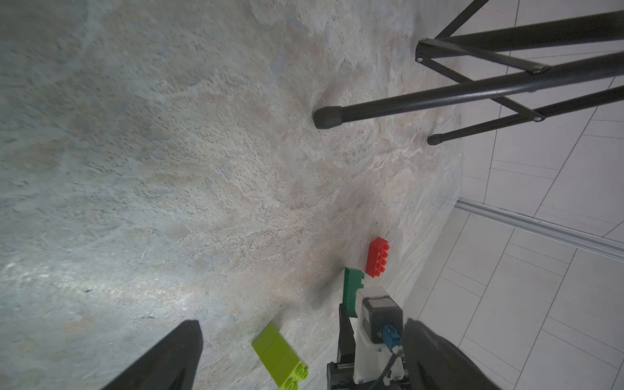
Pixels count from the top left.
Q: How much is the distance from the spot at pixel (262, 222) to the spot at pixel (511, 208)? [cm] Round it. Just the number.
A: 81
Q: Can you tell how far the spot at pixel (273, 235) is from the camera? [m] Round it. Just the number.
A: 0.21
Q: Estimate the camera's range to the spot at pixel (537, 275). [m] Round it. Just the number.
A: 0.62
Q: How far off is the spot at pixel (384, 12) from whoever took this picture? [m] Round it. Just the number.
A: 0.21
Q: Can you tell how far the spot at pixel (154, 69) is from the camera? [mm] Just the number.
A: 115
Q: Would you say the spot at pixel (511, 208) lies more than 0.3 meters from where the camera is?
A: yep
